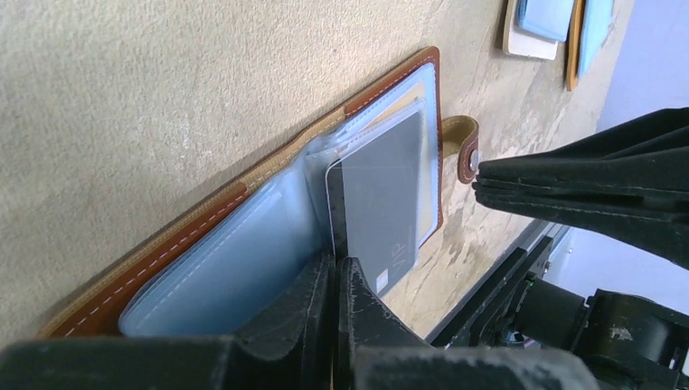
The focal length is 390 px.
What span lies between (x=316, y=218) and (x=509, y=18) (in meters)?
0.152

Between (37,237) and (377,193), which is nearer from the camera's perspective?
(37,237)

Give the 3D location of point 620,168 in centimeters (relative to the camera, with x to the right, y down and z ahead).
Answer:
(8.0, -0.8, 10.9)

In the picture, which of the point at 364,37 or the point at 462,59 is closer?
the point at 364,37

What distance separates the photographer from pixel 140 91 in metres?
0.087

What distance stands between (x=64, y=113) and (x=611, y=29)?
496 millimetres

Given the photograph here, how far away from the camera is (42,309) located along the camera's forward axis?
87 mm

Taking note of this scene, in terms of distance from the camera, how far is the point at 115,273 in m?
0.094

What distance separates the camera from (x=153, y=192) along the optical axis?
96 millimetres

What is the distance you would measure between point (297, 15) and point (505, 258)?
1.120ft

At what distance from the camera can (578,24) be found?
28.9cm

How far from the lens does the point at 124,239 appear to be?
9.5cm

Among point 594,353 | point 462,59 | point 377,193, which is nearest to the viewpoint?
point 377,193

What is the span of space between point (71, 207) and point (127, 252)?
17mm

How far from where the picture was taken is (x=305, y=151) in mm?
122

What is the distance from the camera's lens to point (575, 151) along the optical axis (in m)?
0.139

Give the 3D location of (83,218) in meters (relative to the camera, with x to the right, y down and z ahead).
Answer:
(-0.057, 0.005, 0.087)

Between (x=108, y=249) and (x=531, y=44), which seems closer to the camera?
(x=108, y=249)

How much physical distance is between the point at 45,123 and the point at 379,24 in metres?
0.103

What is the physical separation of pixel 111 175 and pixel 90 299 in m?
0.029

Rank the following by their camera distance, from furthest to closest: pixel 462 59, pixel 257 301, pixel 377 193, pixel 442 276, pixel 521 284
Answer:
1. pixel 521 284
2. pixel 442 276
3. pixel 462 59
4. pixel 377 193
5. pixel 257 301

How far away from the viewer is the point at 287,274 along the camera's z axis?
127 mm

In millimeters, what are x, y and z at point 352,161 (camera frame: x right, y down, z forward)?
(3, -11, 132)
